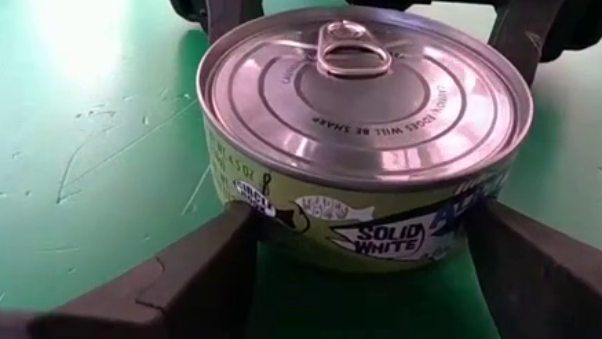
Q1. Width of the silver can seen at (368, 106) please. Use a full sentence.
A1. The real-world width of the silver can seen at (368, 106) is close to 2.9in.

